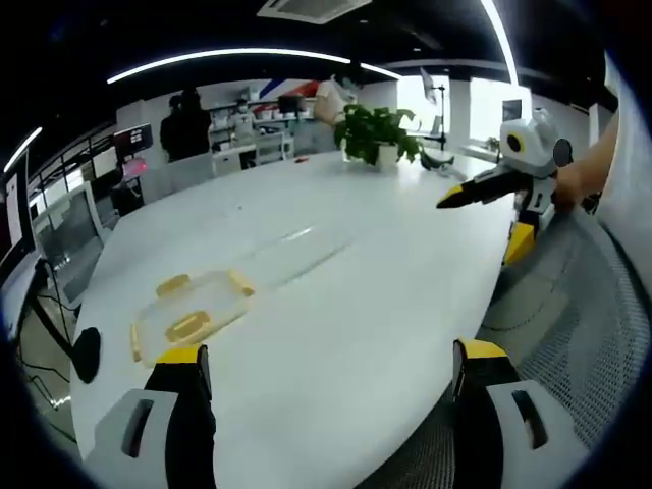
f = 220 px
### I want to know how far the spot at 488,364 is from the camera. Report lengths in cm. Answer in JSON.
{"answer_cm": 6.5}

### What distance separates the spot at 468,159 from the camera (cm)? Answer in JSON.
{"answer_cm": 131.6}

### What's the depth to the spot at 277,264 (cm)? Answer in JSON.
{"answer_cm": 33.5}

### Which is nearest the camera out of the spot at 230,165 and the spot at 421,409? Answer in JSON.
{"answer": "spot at 421,409"}

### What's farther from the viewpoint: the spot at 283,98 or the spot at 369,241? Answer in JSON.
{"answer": "spot at 283,98"}

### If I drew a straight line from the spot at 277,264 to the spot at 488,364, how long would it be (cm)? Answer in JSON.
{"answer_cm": 31.2}

